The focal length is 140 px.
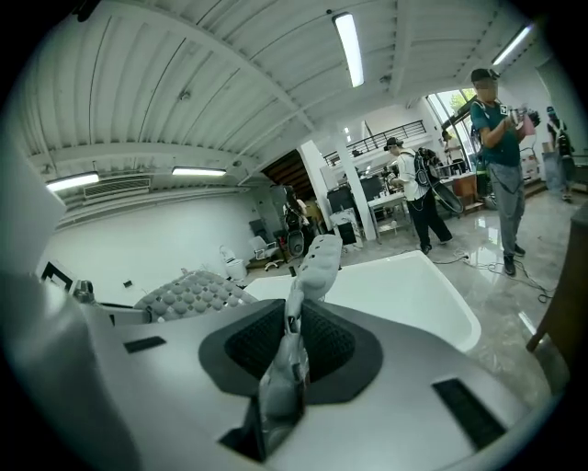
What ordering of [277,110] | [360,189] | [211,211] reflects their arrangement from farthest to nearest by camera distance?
[211,211] → [360,189] → [277,110]

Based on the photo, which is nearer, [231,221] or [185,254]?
[185,254]

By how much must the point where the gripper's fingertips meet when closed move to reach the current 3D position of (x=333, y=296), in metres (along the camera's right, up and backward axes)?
(0.234, -0.318, -0.628)

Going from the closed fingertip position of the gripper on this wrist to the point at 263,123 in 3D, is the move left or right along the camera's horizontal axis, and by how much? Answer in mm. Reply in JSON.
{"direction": "left", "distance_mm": 562}

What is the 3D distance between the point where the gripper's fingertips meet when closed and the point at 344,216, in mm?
2572

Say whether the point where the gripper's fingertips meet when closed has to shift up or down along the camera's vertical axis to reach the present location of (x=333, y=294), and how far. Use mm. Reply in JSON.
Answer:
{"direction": "down", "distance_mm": 315}

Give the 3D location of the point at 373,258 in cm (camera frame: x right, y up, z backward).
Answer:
(128.1, -42.0, -204.0)

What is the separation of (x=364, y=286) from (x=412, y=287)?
253 millimetres

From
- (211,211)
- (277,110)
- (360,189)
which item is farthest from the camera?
(211,211)

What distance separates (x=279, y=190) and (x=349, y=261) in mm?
2528

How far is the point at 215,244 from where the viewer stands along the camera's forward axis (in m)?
3.441

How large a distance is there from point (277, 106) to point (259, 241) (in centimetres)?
293.4

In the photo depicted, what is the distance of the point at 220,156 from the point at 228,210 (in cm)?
195.5

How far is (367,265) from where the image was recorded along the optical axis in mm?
871

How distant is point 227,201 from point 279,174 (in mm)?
1863

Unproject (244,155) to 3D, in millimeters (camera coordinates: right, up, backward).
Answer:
(-1190, 1852, -2964)

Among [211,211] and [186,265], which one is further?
[211,211]

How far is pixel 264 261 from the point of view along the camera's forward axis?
3.707 metres

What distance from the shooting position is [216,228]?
3.575m

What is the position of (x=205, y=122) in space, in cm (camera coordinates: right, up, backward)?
(-132.5, 162.8, -152.0)

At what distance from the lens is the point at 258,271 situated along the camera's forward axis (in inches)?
136.43

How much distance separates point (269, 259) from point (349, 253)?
2.077 meters

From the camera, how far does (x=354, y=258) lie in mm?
2289

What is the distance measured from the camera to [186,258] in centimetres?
270.4

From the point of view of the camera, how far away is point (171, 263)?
7.794 ft

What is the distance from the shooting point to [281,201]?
3.697 m
